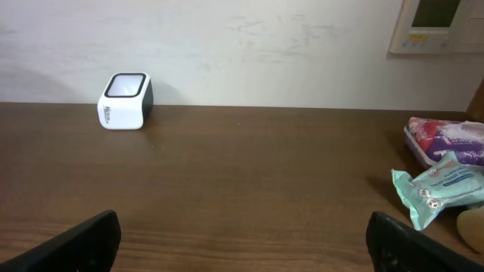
Check whether the packet seen at (448, 186) sits less than 180mm away from the jaw tips. no
